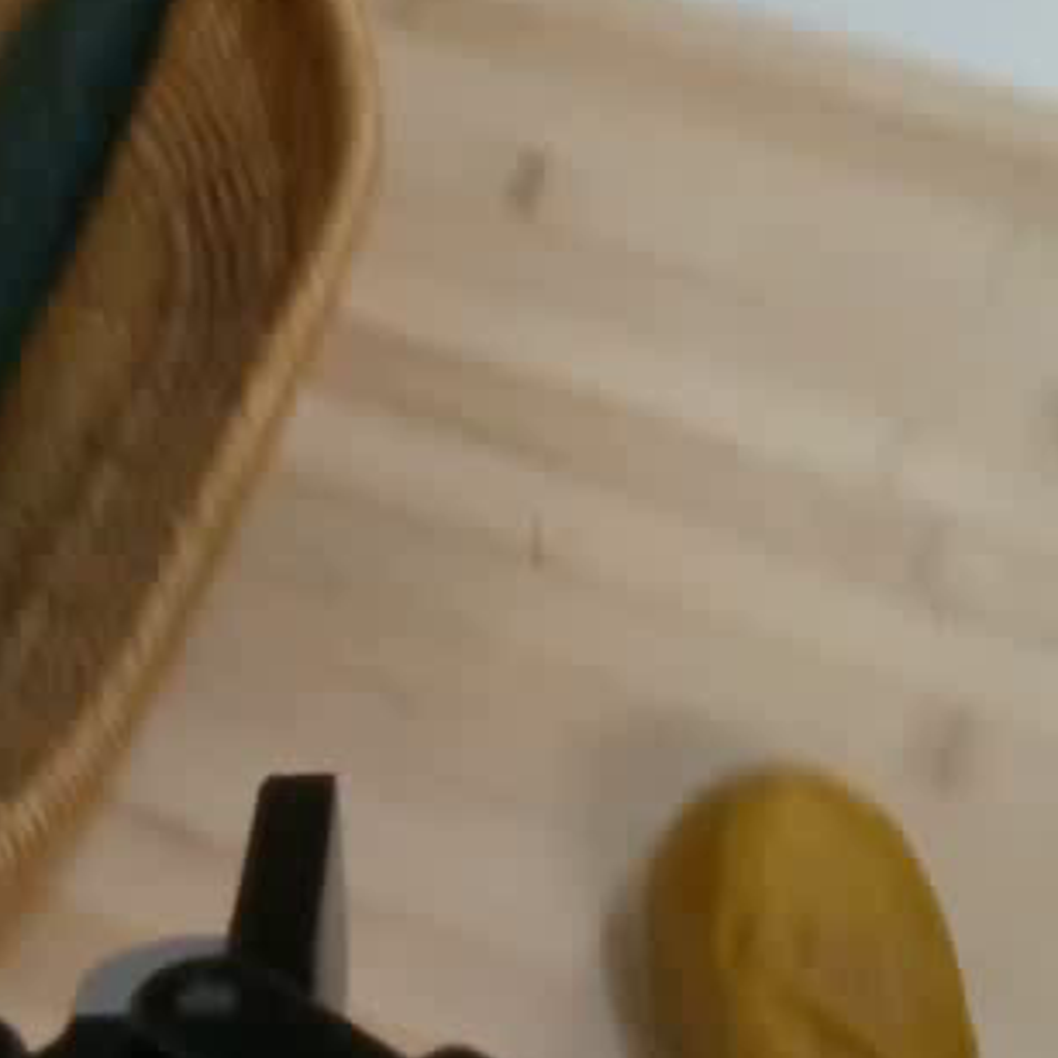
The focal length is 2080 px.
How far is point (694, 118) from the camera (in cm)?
56.4
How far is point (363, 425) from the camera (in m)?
0.509
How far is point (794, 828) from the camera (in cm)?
40.6
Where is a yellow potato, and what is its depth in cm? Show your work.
Location: (808, 990)
Endpoints: (648, 975), (957, 958)
Size in the image = √((957 - 648)² + (975 - 958)²) = 309 px
Actual size ≈ 5.9 cm
Distance from the camera = focal length × actual size / size in the image = 2080 × 5.9 / 309 = 39.7 cm
